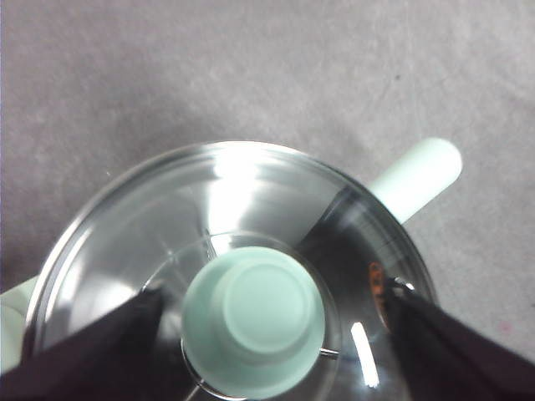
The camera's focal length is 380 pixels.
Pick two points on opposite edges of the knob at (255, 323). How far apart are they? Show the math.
True span: about 4.5 cm
Opposite edges: (182, 323), (324, 323)
Apparent span = 324 - 182 = 142 px
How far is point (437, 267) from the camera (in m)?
0.326
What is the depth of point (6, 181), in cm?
29.5
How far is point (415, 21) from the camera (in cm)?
44.0
